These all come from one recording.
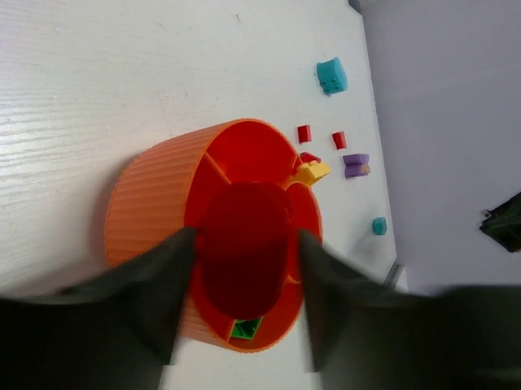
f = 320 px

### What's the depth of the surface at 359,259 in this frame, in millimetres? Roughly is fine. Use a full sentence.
The surface at 359,259 lies at roughly 649 mm from the camera.

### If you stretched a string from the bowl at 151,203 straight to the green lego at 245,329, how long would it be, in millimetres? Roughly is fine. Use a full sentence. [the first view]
The Euclidean distance from the bowl at 151,203 to the green lego at 245,329 measures 103 mm.

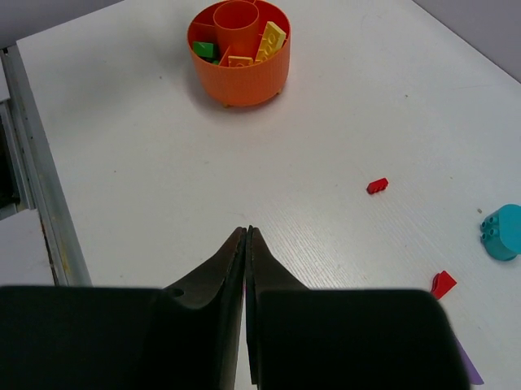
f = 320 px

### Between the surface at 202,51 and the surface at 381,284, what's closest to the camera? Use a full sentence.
Between the surface at 202,51 and the surface at 381,284, the one closer to the camera is the surface at 381,284.

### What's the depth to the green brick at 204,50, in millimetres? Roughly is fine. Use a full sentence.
Looking through the camera, the green brick at 204,50 is about 460 mm away.

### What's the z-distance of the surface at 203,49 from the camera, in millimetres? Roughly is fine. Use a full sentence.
Looking through the camera, the surface at 203,49 is about 459 mm away.

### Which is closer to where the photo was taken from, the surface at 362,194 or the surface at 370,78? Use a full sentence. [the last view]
Looking at the surface at 362,194 and the surface at 370,78, what sits nearer the lens is the surface at 362,194.

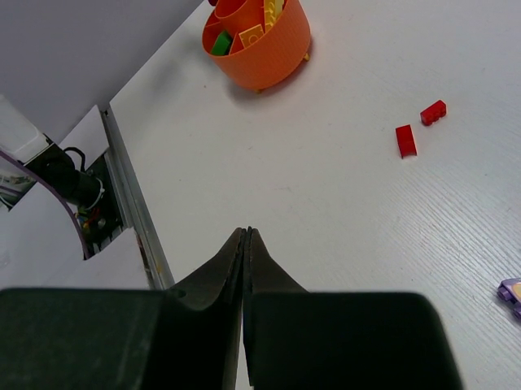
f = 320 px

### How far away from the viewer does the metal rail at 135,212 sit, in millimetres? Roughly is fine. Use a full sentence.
The depth of the metal rail at 135,212 is 565 mm.

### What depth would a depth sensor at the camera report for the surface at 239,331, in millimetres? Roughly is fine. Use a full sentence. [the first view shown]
The distance between the camera and the surface at 239,331 comes out to 202 mm.

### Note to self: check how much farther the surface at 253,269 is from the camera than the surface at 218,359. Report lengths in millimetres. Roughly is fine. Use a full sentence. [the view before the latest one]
From the camera, the surface at 253,269 is more distant than the surface at 218,359 by 32 mm.

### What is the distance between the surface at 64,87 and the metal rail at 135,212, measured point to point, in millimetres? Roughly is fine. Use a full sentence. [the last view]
From the surface at 64,87 to the metal rail at 135,212 it is 420 mm.

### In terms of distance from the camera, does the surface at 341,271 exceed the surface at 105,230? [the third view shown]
no

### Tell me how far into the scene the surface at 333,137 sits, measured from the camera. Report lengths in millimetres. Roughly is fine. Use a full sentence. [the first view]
The distance from the camera to the surface at 333,137 is 579 mm.

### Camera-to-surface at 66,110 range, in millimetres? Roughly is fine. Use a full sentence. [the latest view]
The camera sees the surface at 66,110 at a depth of 786 mm.

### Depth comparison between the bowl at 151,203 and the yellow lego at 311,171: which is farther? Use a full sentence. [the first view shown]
Out of the bowl at 151,203 and the yellow lego at 311,171, the one further from the camera is the yellow lego.

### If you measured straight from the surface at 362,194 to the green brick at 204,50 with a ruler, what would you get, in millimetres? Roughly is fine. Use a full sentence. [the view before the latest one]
Measured point to point, the surface at 362,194 and the green brick at 204,50 are 306 mm apart.

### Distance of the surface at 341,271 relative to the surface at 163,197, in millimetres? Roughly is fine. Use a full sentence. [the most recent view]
The actual distance between the surface at 163,197 and the surface at 341,271 is close to 327 mm.

